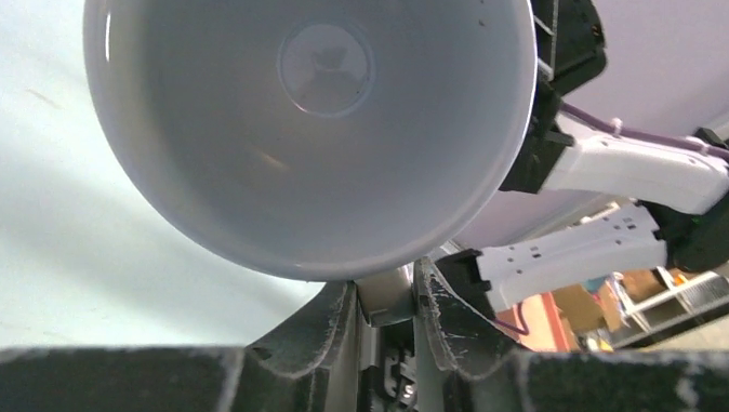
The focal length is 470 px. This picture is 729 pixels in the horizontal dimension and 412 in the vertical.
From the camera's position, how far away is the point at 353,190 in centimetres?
12.0

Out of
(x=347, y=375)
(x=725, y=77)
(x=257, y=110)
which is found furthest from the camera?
(x=725, y=77)

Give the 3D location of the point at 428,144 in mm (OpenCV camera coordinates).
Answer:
(16, -15, 114)

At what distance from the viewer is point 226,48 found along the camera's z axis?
115mm

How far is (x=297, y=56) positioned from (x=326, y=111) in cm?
1.6

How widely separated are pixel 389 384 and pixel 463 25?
1.637 ft

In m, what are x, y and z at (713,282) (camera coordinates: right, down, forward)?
(2.496, 0.550, 3.142)

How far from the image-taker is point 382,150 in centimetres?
12.1

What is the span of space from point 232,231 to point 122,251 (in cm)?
33.9

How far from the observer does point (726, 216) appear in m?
0.419

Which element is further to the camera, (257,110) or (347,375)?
(257,110)

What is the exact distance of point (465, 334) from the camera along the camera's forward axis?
0.082 meters

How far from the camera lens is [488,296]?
51.5 cm

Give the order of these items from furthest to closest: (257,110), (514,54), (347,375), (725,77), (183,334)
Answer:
(725,77)
(183,334)
(257,110)
(514,54)
(347,375)

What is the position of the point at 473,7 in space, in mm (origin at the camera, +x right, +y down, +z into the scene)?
(24, -44, 100)

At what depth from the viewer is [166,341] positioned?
38.6 cm

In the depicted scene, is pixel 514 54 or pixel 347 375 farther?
pixel 514 54

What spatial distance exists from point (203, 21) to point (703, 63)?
794 mm

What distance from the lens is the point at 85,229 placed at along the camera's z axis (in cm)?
38.7

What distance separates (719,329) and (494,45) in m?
4.012

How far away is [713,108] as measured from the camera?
0.698m

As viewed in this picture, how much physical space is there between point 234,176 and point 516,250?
46.3 cm

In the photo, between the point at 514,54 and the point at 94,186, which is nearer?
the point at 514,54
